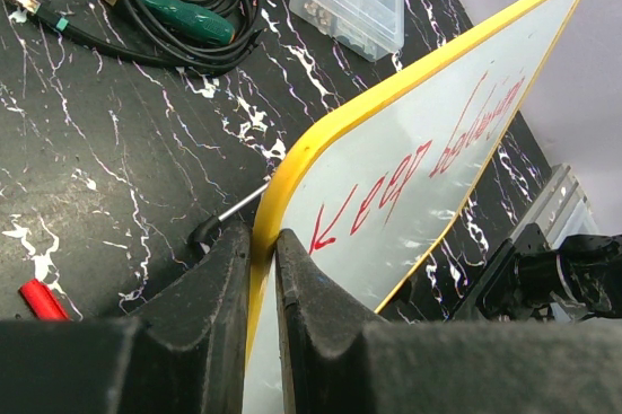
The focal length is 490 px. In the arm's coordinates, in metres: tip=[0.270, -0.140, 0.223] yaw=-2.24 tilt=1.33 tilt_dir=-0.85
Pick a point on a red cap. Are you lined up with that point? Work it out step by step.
Red cap: pixel (43, 299)
Going straight down, the gripper lands at: (261, 233)
Error right in the picture ≈ -0.017 m
Error up in the picture ≈ 0.002 m
Picture right, in the arm's axes = (cos(yaw), sin(yaw)) = (cos(-2.24), sin(-2.24)) = (-0.620, -0.784)
Picture up, in the arm's axes = (-sin(yaw), cos(yaw)) = (0.784, -0.620)
Move = error right · picture right + error up · picture up = -0.017 · (-0.620, -0.784) + 0.002 · (0.784, -0.620) = (0.012, 0.012) m
Goal = tip + move = (0.270, -0.140) + (0.012, 0.012) = (0.282, -0.128) m
Distance to move = √(0.012² + 0.012²) = 0.017 m
Lined up (within 0.02 m)? 0.017 < 0.02, so yes
